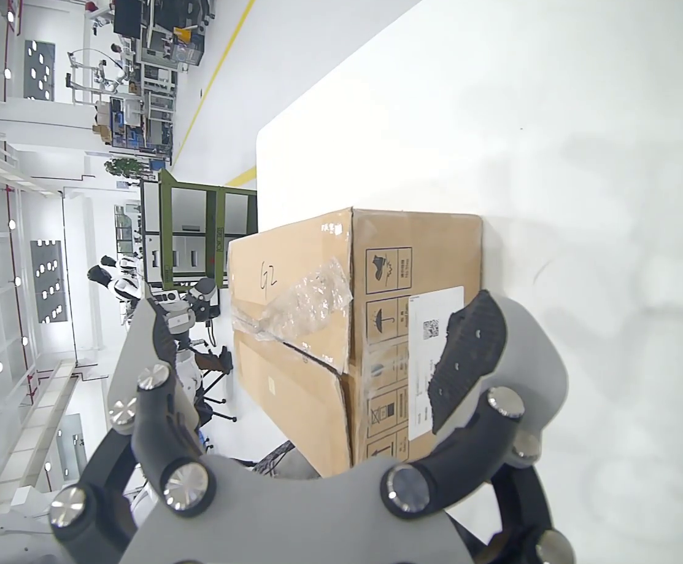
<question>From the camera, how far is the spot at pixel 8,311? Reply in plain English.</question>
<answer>The depth is 4.50 metres.</answer>
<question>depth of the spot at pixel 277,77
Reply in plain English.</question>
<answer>Roughly 2.14 metres from the viewpoint.</answer>
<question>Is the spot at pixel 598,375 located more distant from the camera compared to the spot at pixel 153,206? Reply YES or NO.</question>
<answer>NO</answer>
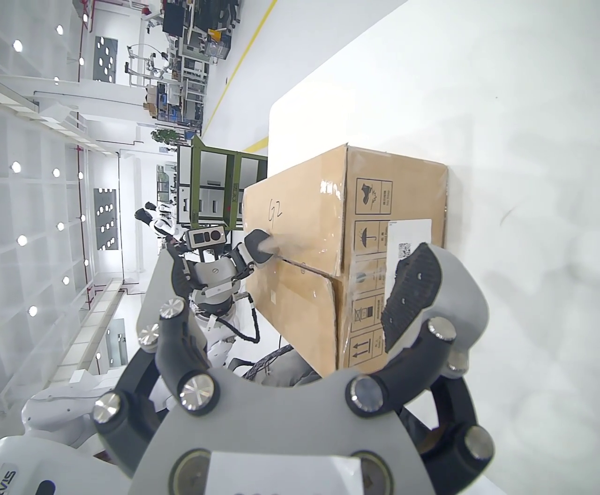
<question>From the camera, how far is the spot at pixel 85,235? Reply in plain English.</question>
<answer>The depth is 5.52 metres.</answer>
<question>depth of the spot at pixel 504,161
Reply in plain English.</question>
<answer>Roughly 0.21 metres from the viewpoint.</answer>
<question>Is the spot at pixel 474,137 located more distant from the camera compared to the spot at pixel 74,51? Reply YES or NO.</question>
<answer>NO</answer>
